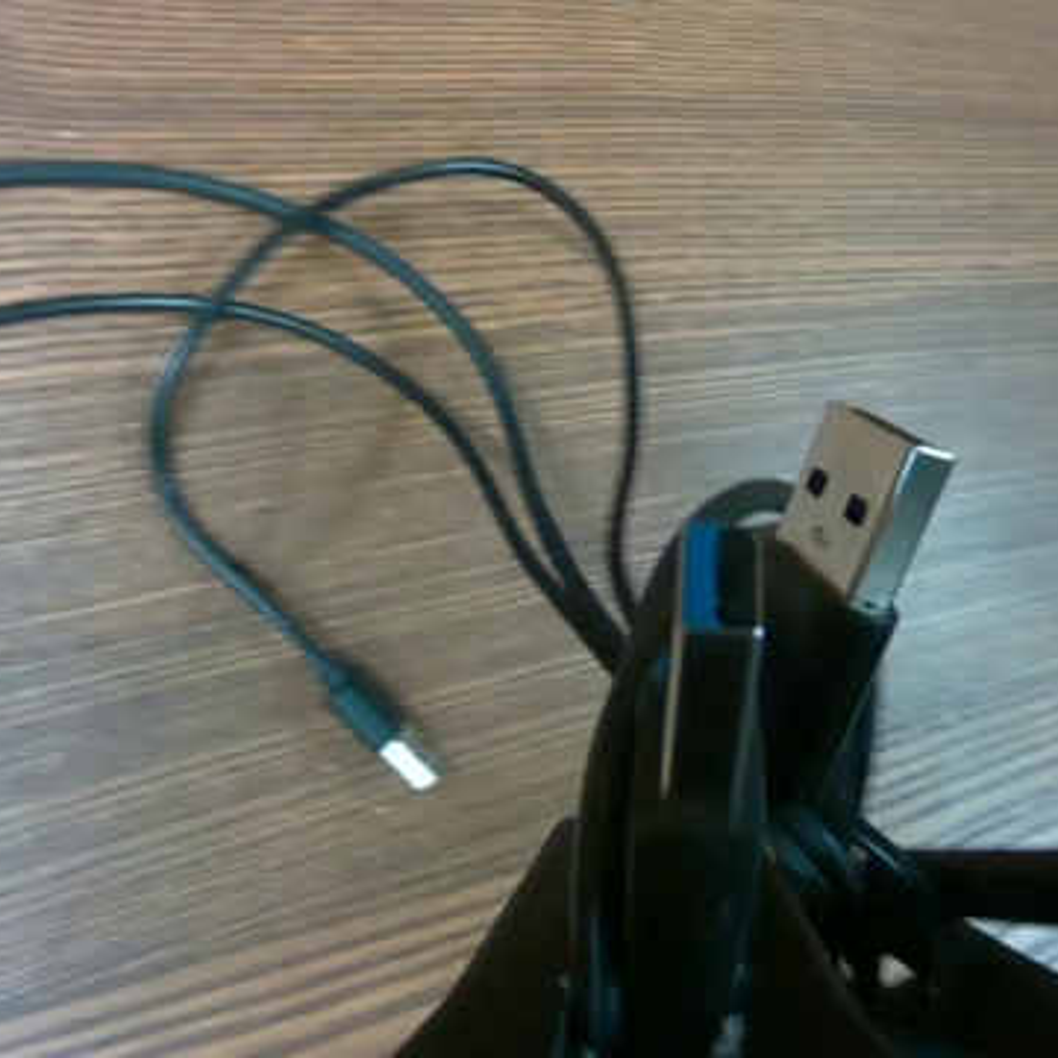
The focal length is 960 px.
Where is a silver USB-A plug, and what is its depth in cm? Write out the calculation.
Pixel: (871, 486)
Edges: (827, 579), (895, 426)
Size in pixels = sqrt((895 - 827)**2 + (579 - 426)**2) = 167 px
Real size ~ 2.3 cm
Depth = focal length * real size / size in pixels = 960 * 2.3 / 167 = 13.2 cm
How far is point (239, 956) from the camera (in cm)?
19.4
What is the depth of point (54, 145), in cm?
19.0
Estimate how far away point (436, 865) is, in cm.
21.3
